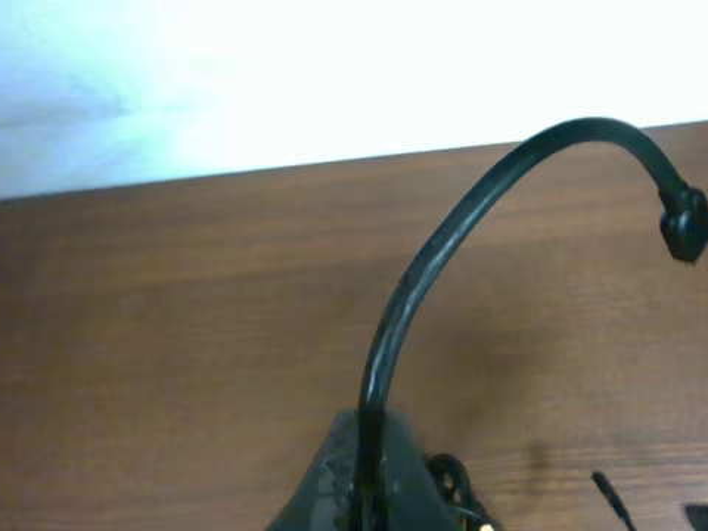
Question: What's the camera depth reading for pixel x=272, y=244? [mm] Digits only.
Answer: 592

Question: the depth at pixel x=278, y=286? [mm] Digits only.
Answer: 565

Question: Estimate the camera's range to pixel x=547, y=276. [mm] Digits only.
Answer: 534

Question: In the actual world, pixel x=547, y=276 is how far from pixel x=462, y=46? [mm] Digits only.
Answer: 267

Question: Is pixel x=173, y=241 more in the foreground than pixel x=173, y=503? Reply YES or NO.
Answer: NO

Question: How distant is pixel x=173, y=503 from pixel x=173, y=241? [mm] Digits only.
Answer: 300

Question: I need to know if pixel x=460, y=441 is closer than 830 millimetres to the camera. Reply YES or NO.
Answer: YES

